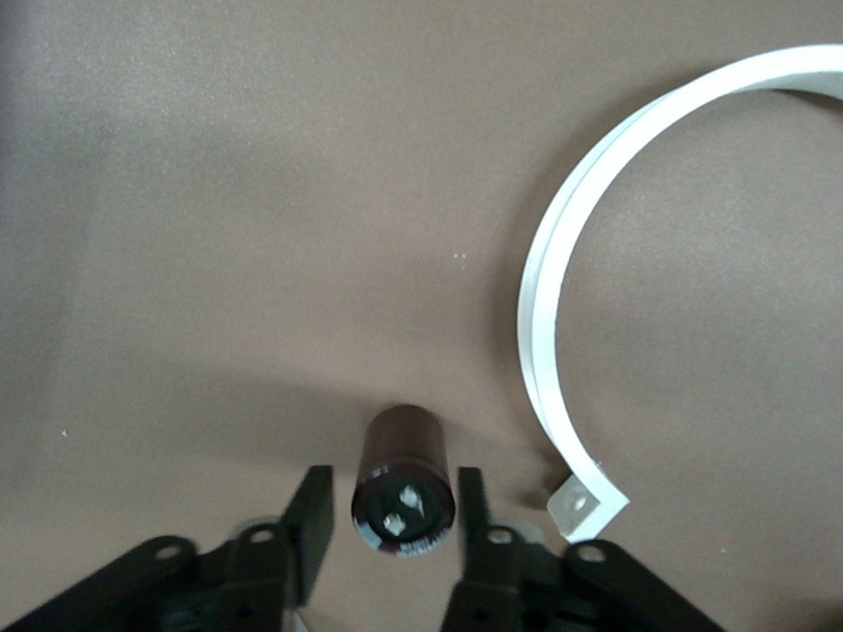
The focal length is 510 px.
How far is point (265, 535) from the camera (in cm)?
11.7
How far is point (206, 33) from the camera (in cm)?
16.0
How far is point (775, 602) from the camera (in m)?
0.21
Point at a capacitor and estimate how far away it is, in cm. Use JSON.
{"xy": [402, 503], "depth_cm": 14.3}
